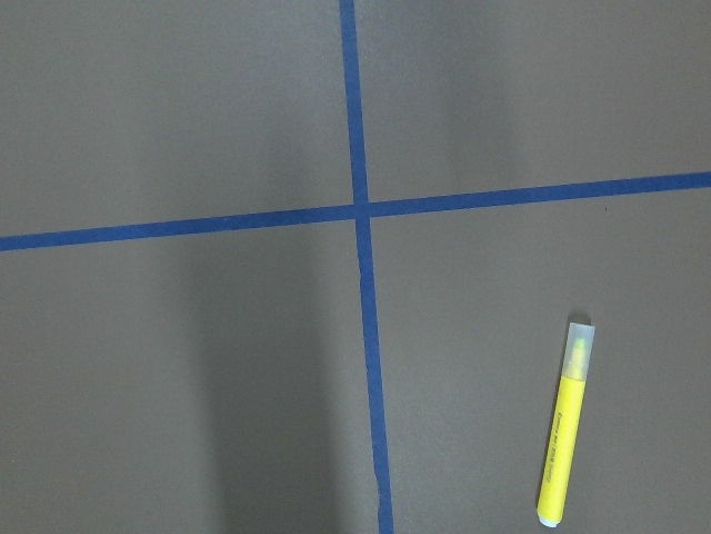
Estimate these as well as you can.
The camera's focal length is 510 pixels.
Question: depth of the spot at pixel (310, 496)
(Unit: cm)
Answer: 35.8 centimeters.

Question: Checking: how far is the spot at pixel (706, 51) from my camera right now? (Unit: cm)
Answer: Close to 32.9 centimeters.

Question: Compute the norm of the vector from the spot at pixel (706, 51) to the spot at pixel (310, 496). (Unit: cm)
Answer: Just about 39.7 centimeters.

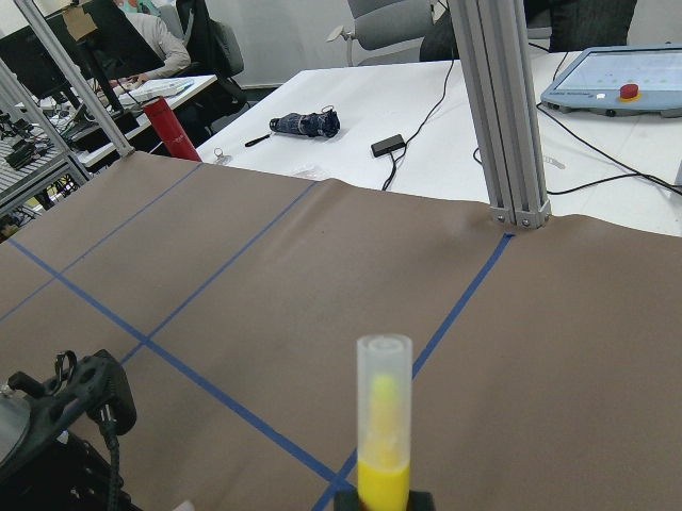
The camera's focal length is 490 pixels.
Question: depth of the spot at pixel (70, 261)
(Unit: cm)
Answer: 102.3 centimeters.

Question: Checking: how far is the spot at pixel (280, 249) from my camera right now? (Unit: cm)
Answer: Close to 77.6 centimeters.

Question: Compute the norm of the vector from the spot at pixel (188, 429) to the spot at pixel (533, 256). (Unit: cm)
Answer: Just about 44.8 centimeters.

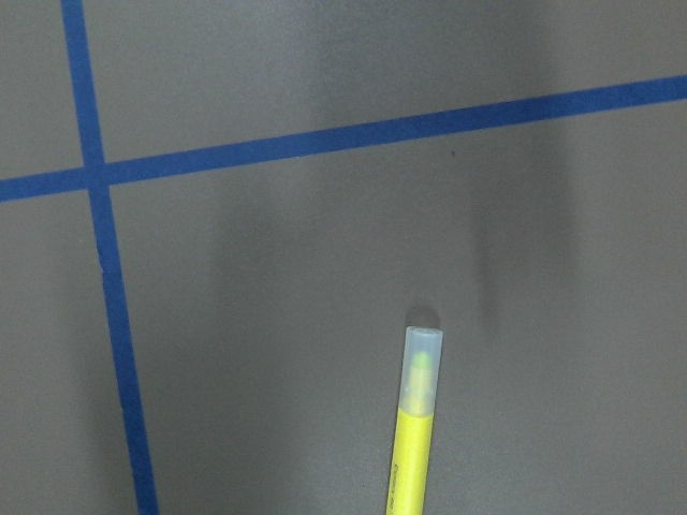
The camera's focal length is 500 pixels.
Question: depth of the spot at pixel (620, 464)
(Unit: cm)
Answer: 22.0 centimeters.

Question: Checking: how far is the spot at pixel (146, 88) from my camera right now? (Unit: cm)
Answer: Close to 22.1 centimeters.

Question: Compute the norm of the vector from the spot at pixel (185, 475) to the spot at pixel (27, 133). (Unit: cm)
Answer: Just about 17.5 centimeters.

